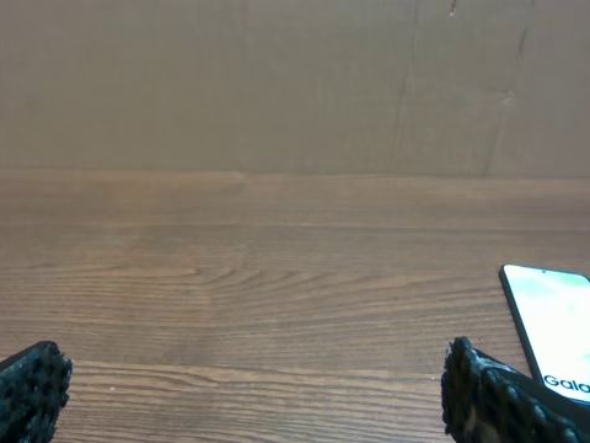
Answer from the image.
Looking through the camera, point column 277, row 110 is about 58.4 centimetres away.
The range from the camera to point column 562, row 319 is 35.1 centimetres.
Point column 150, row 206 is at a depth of 51.5 centimetres.
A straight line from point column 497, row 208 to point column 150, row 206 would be 45.3 centimetres long.
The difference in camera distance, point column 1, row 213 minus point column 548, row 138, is -12.5 centimetres.
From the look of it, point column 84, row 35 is 52.9 centimetres from the camera.
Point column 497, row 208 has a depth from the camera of 54.0 centimetres.
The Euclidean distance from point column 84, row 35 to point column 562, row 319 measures 64.3 centimetres.
